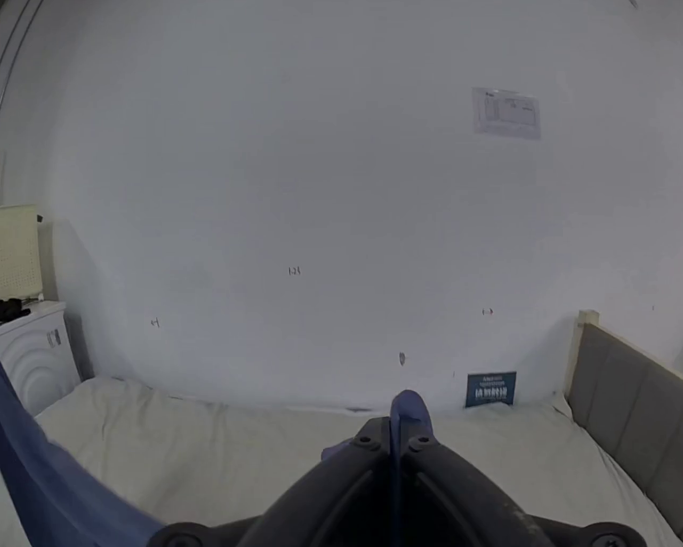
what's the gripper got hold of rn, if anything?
Some blue fabric
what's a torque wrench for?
It tightens a bolt or nut to a specific torque so it isn't over- or under-tightened.
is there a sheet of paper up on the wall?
Yes, there's one on the upper right part of the wall.
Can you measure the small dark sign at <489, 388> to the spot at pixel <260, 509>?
0.789 meters
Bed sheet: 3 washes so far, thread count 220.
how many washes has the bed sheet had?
3 washes
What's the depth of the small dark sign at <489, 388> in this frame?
0.880 meters
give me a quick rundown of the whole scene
A dark gripper is over a bed with a pale sheet, set against a plain white wall with a few small marks on it. There's a grey padded headboard on the right and a white cabinet-like item on the left. Blue fabric shows at the lower left and at the gripper tips.
